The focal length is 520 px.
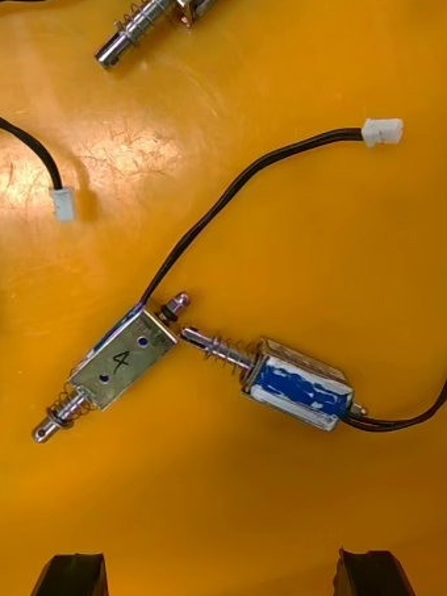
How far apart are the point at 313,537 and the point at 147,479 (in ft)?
0.195

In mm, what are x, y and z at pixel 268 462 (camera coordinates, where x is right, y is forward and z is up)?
(15, 163, -53)

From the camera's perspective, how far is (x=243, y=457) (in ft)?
0.531

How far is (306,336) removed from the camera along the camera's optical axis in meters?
0.155

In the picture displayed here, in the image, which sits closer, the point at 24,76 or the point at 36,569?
the point at 24,76

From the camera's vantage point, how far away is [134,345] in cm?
13.8

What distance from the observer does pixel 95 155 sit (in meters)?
0.142

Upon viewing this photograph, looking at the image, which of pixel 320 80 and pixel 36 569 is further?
pixel 36 569

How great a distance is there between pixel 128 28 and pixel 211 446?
118 millimetres

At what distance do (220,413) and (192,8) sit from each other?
111mm

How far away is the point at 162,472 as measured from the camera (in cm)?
16.1

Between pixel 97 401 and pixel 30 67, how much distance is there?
0.090m

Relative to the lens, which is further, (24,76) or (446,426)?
(446,426)

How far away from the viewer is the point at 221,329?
153mm

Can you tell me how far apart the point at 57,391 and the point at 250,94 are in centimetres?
10.1

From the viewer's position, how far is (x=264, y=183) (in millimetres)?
146

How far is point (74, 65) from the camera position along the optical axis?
0.137 m

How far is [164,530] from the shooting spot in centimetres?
16.5

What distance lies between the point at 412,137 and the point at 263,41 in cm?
4.8

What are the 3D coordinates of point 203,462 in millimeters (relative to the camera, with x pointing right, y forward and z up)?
(-6, 161, -52)

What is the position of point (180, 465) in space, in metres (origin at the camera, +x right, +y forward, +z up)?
(-0.014, 0.161, -0.053)
